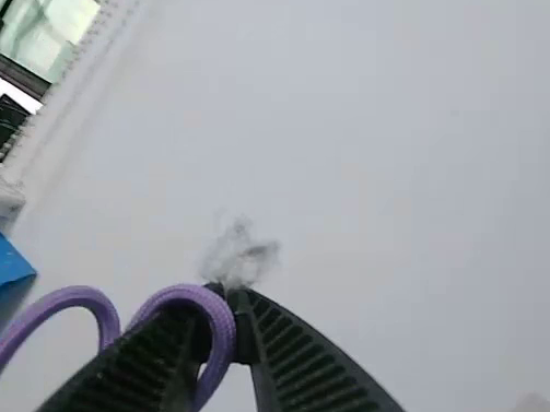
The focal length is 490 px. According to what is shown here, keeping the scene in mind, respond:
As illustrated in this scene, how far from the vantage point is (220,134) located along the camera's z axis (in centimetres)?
51.6

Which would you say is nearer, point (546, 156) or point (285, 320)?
point (285, 320)

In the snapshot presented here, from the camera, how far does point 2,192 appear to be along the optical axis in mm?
564

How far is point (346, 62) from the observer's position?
0.49 m

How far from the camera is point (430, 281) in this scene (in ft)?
1.40

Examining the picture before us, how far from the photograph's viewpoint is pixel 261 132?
19.77 inches

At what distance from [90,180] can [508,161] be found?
1.415 feet

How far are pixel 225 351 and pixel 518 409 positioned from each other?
35.9 cm

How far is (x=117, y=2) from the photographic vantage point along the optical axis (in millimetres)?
586

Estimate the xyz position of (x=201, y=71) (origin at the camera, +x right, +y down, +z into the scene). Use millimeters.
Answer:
(-81, -148, 540)

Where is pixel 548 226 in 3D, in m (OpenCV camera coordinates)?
(0.221, 0.017, 0.406)

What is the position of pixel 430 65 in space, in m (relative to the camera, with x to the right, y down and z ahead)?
(0.144, -0.131, 0.459)

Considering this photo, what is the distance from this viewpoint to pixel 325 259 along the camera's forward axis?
456 millimetres

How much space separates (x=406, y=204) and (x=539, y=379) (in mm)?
170

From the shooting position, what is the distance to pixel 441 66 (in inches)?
17.96

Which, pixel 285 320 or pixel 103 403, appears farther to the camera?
pixel 285 320

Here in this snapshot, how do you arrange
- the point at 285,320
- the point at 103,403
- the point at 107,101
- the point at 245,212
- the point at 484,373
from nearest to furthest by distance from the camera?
1. the point at 103,403
2. the point at 285,320
3. the point at 484,373
4. the point at 245,212
5. the point at 107,101

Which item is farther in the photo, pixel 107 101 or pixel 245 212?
pixel 107 101

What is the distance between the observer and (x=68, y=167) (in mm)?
574

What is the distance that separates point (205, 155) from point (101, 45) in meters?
0.21

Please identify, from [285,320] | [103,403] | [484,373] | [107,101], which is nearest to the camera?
[103,403]

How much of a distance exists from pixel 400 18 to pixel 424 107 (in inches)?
3.75

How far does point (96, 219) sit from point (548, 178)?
1.458 ft
